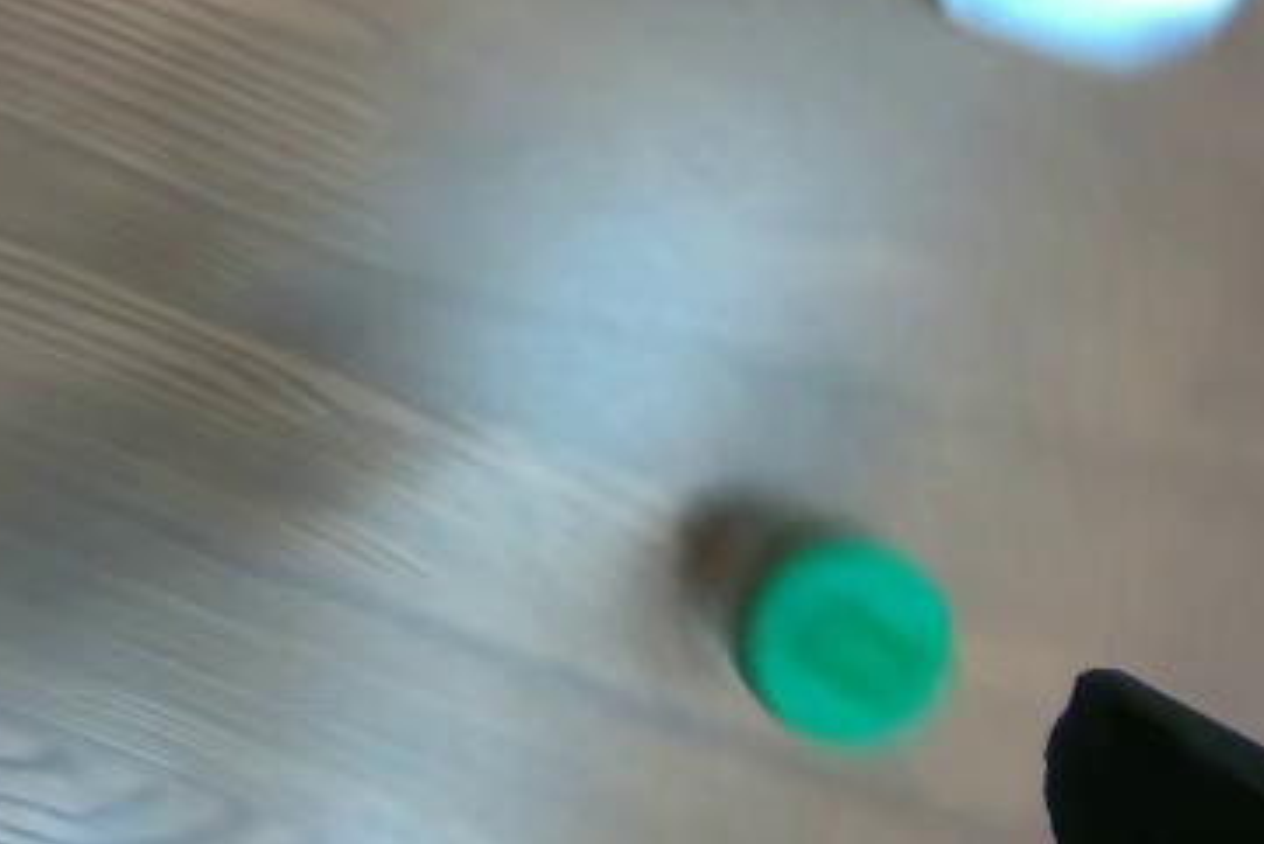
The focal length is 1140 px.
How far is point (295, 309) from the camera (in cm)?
41.5
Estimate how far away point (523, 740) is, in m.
0.428
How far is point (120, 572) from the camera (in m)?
0.409
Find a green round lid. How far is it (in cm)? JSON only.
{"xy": [842, 625], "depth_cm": 35.5}
